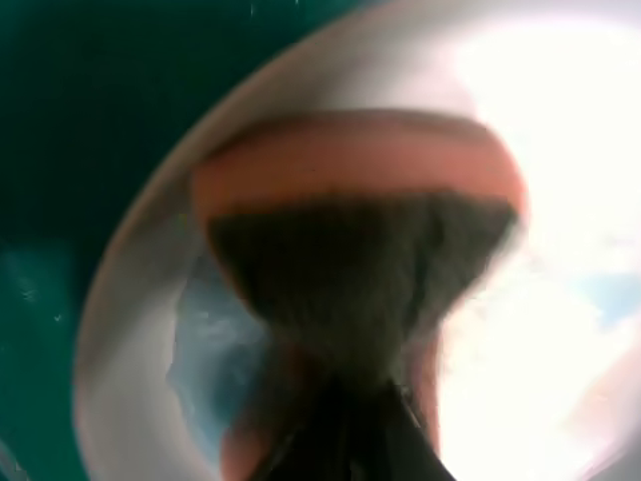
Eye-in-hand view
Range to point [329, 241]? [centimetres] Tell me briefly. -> The depth is 8.7 cm.
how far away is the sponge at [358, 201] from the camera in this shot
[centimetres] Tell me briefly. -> It's 8.6 cm away.
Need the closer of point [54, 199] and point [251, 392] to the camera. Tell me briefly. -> The closer one is point [54, 199].
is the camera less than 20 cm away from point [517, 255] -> Yes
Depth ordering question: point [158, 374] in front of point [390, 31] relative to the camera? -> No
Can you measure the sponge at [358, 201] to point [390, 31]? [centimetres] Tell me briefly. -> My estimate is 3.2 cm.
